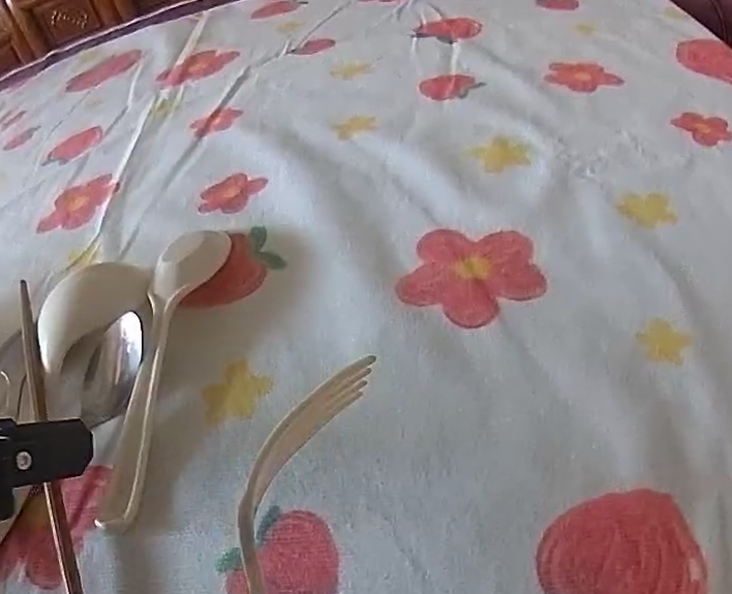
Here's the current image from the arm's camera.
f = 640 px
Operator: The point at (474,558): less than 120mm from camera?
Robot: no
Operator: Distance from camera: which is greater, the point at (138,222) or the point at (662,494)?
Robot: the point at (138,222)
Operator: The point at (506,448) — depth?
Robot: 183mm
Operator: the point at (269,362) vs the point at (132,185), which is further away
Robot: the point at (132,185)
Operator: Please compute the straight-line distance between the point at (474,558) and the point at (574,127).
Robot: 228mm
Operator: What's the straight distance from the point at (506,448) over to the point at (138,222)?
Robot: 227mm
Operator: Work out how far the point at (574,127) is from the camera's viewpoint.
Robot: 306mm
